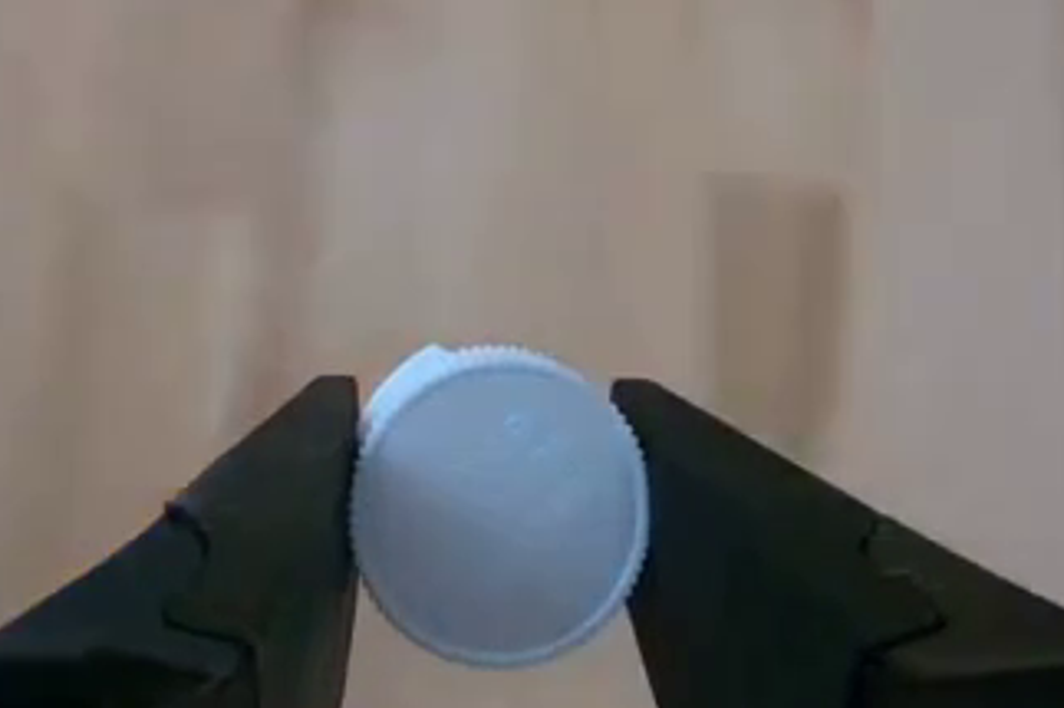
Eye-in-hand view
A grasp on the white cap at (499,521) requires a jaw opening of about 2.3 centimetres.
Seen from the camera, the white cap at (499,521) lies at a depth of 8.5 centimetres.
